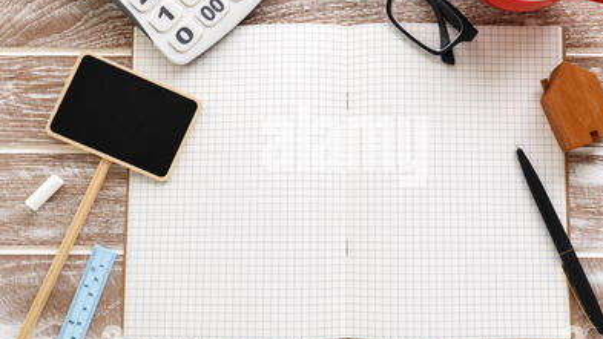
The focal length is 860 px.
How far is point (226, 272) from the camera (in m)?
0.58
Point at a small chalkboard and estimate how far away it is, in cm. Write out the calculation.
Location: (123, 117)
Endpoints: (62, 94), (183, 140)
Span in the image = √((183 − 62)² + (140 − 94)²) = 129 px
Actual span ≈ 8.7 cm
Depth = focal length × actual span / span in the image = 860 × 8.7 / 129 = 58.0 cm
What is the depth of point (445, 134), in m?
0.58
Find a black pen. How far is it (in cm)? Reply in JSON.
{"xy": [563, 249], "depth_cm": 57.1}
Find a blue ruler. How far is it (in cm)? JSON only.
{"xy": [80, 313], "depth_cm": 58.2}
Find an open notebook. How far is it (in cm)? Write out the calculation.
Location: (352, 194)
Endpoints: (128, 221), (563, 166)
Span in the image = √((563 − 128)² + (221 − 166)²) = 438 px
Actual span ≈ 29.5 cm
Depth = focal length × actual span / span in the image = 860 × 29.5 / 438 = 57.9 cm
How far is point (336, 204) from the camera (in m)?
0.58
